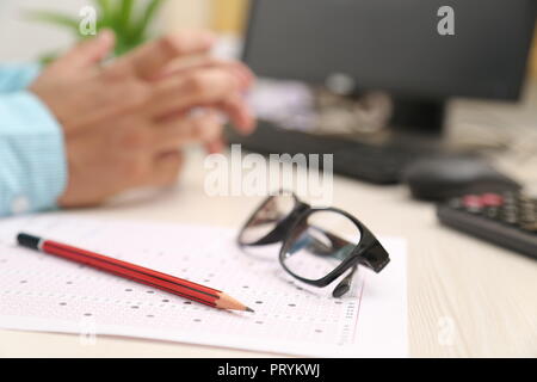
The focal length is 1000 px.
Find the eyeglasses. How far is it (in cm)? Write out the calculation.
Location: (314, 241)
Edge pixels: (250, 217), (383, 266)
Apparent span = √((383 − 250)² + (266 − 217)²) = 142 px
Real span ≈ 10.3 cm
Depth = focal length × real span ÷ apparent span = 1000 × 10.3 ÷ 142 = 72.5 cm
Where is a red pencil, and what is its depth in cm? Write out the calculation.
Location: (134, 273)
Edge pixels: (17, 238), (251, 309)
Apparent span = √((251 − 17)² + (309 − 238)²) = 245 px
Real span ≈ 16.1 cm
Depth = focal length × real span ÷ apparent span = 1000 × 16.1 ÷ 245 = 65.7 cm
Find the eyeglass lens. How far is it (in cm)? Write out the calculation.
Location: (319, 244)
Edge pixels: (286, 267), (352, 221)
Apparent span = √((352 − 286)² + (267 − 221)²) = 80 px
Real span ≈ 5.8 cm
Depth = focal length × real span ÷ apparent span = 1000 × 5.8 ÷ 80 = 72.5 cm
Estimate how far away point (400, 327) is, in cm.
60.6
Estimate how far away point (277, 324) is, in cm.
60.6
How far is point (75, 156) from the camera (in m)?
0.884
